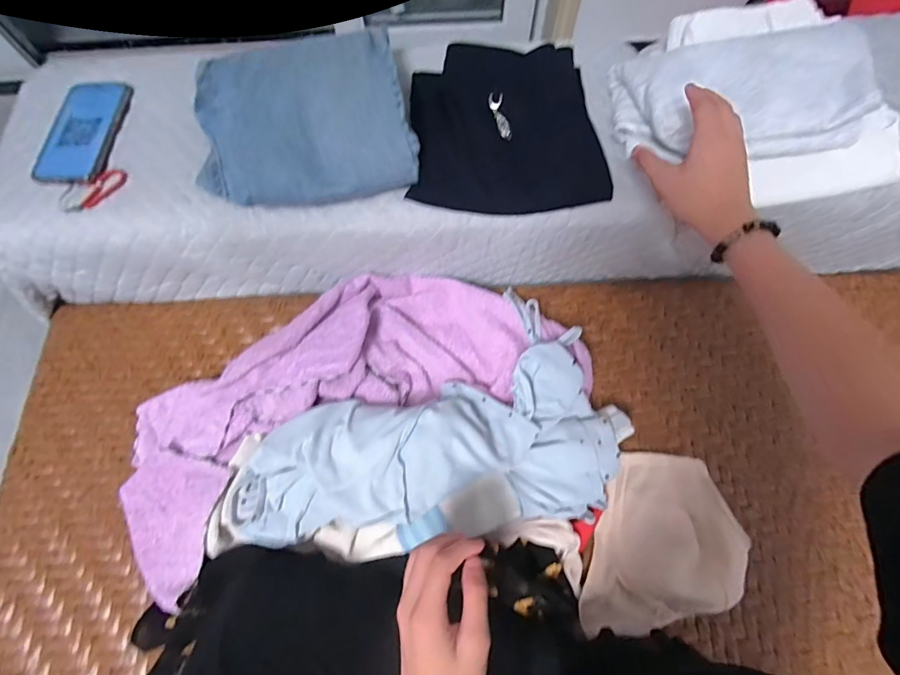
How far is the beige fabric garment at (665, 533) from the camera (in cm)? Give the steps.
Opposite edges: (640, 451), (640, 635)
True size ≈ 21.9 cm
Size in the image = 635 − 451 = 184 px
Focal length ≈ 430 px
Distance from the camera = focal length × true size / size in the image = 430 × 21.9 / 184 = 51.2 cm
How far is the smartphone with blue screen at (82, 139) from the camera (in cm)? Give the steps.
Opposite edges: (105, 82), (62, 183)
True size ≈ 14.4 cm
Size in the image = √((105 − 62)² + (183 − 82)²) = 110 px
Distance from the camera = focal length × true size / size in the image = 430 × 14.4 / 110 = 56.3 cm
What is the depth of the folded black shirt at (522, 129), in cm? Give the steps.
Opposite edges: (406, 192), (613, 191)
True size ≈ 25.1 cm
Size in the image = √((613 − 406)² + (192 − 191)²) = 207 px
Distance from the camera = focal length × true size / size in the image = 430 × 25.1 / 207 = 52.1 cm
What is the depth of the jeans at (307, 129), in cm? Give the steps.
Opposite edges: (195, 117), (407, 117)
True size ≈ 25.7 cm
Size in the image = 407 − 195 = 212 px
Distance from the camera = focal length × true size / size in the image = 430 × 25.7 / 212 = 52.1 cm
